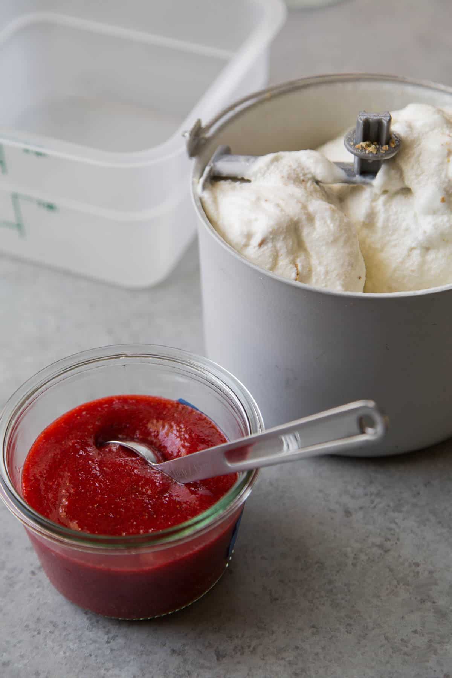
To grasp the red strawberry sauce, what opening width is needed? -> 92 millimeters
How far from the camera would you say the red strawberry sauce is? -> 493 millimeters
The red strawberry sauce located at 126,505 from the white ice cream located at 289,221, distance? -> 153 millimeters
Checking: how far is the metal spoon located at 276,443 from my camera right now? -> 491 millimeters
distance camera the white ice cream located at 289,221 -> 542 millimeters
